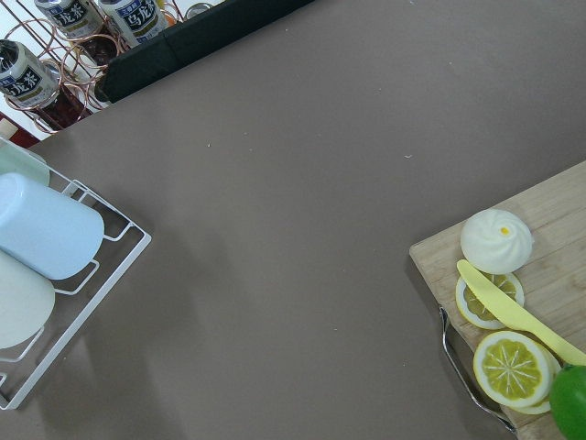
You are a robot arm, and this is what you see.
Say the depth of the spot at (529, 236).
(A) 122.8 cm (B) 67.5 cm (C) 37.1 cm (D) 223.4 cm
C
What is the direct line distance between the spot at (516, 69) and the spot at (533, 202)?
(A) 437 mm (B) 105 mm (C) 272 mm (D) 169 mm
D
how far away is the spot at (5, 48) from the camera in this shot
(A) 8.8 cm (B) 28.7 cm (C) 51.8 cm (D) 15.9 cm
C
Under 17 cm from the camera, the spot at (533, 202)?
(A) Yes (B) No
B
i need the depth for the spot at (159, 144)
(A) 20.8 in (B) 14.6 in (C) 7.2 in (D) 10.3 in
A
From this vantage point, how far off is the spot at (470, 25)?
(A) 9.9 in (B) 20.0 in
B
